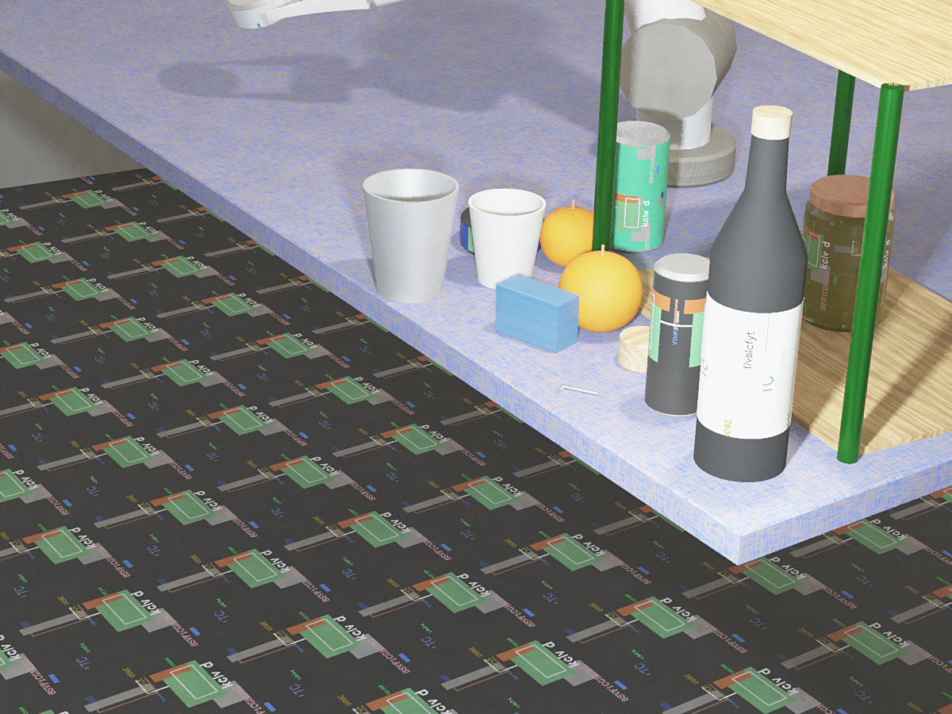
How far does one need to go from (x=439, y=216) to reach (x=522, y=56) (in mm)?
805

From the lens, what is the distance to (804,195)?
2213 millimetres

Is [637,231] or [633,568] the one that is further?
[633,568]

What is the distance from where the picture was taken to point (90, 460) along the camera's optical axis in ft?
10.887

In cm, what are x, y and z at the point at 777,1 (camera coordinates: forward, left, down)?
(173.4, -25.9, -30.6)

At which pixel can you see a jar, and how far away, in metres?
[838, 251], 1.841 metres

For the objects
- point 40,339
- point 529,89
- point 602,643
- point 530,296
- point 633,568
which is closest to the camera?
point 530,296

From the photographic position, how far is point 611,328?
1.857 meters

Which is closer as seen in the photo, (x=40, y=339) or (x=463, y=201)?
(x=463, y=201)

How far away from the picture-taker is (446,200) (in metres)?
1.883

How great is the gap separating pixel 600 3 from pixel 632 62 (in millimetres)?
719

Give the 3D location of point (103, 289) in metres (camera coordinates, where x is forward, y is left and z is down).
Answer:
(3.936, 0.727, -0.131)

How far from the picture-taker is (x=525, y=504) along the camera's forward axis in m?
3.225

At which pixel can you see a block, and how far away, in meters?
(537, 313), 1.833 meters

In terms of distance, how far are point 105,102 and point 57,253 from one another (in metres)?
1.713

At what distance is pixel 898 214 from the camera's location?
2.169 m

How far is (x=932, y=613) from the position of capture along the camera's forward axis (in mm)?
2970

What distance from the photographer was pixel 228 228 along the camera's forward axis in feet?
13.893

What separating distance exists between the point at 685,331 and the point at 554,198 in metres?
0.528
